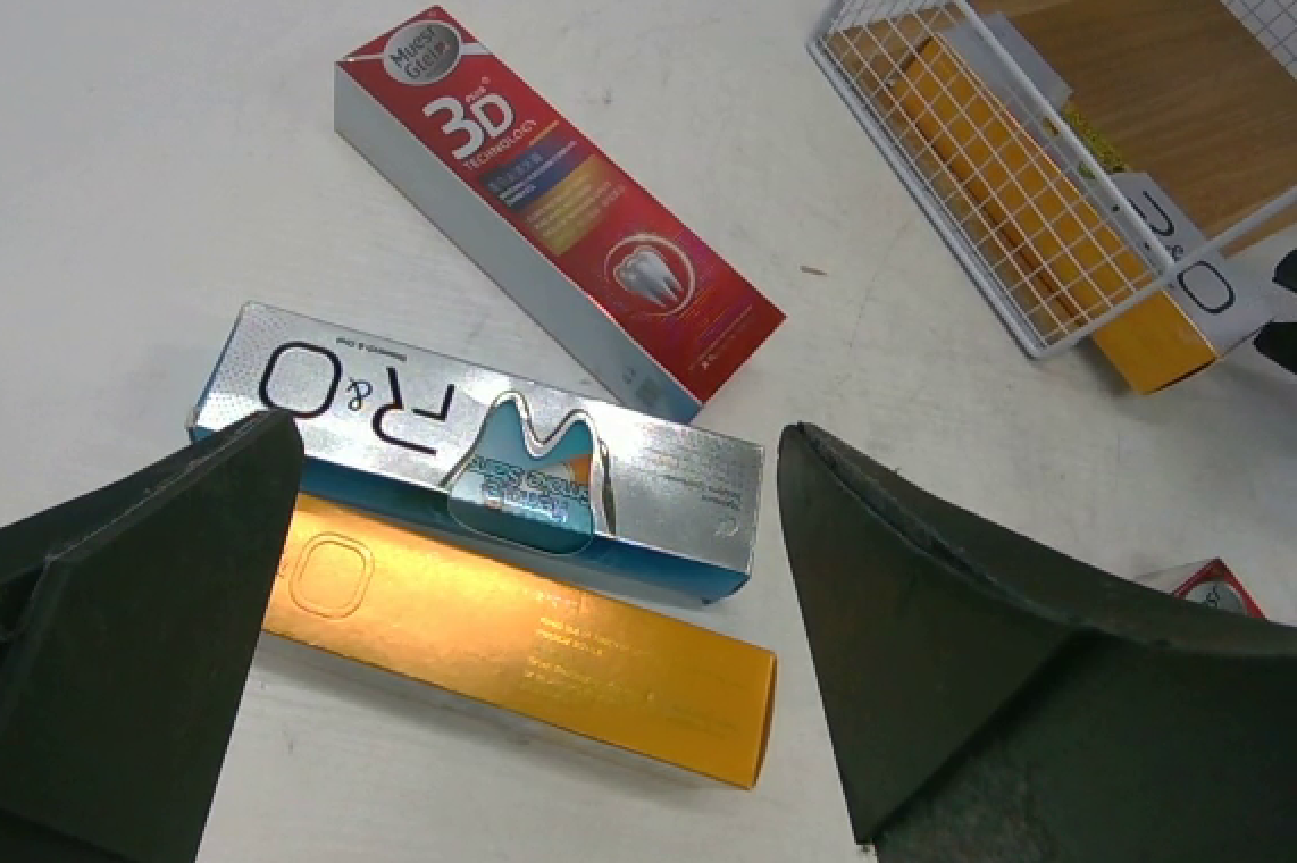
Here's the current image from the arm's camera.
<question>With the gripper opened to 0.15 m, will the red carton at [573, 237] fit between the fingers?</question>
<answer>Yep</answer>
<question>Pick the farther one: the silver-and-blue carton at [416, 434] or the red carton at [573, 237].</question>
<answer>red carton</answer>
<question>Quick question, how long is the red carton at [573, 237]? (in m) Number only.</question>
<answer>0.191</answer>
